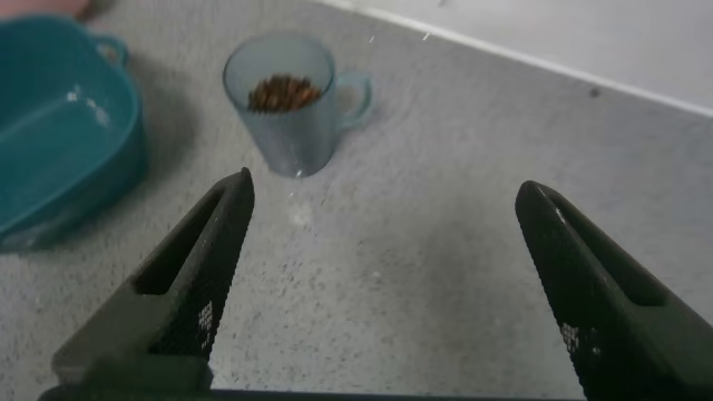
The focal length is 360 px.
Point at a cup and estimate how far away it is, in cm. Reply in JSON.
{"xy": [295, 135], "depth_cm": 28.7}
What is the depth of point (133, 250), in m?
0.326
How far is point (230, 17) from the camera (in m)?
0.453
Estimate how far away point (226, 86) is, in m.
0.270
